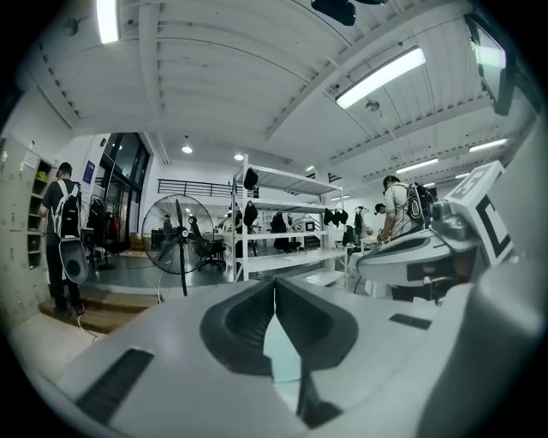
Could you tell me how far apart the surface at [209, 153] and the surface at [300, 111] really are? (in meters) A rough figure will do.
5.8

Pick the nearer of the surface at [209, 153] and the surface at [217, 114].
surface at [217, 114]

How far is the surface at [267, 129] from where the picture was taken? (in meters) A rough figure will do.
2.1

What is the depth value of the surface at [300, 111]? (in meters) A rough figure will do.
1.5

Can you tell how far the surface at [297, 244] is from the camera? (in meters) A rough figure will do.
3.1

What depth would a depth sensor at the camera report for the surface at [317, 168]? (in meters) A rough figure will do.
3.0

